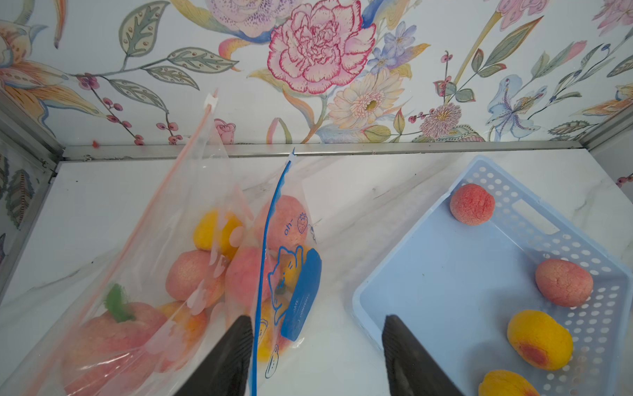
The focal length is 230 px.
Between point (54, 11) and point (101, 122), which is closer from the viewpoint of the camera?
point (54, 11)

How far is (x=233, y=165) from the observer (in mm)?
407

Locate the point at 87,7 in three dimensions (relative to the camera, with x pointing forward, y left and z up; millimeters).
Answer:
(258, 251, 196)

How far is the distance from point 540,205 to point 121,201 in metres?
0.63

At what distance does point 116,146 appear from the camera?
40.8 cm

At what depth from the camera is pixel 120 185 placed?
363mm

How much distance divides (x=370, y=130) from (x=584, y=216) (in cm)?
46.1

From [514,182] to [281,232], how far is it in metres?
0.38

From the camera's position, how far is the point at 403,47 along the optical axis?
1.168 ft

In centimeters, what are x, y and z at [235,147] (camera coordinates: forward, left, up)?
(43.6, 14.9, 8.8)

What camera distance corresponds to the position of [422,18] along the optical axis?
328 mm

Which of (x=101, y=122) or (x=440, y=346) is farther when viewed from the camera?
(x=101, y=122)

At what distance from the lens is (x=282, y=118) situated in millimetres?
416

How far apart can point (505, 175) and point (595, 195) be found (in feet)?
1.07

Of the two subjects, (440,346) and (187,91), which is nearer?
(440,346)

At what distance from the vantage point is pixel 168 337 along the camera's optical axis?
20.1 cm

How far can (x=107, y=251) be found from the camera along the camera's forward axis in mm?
319
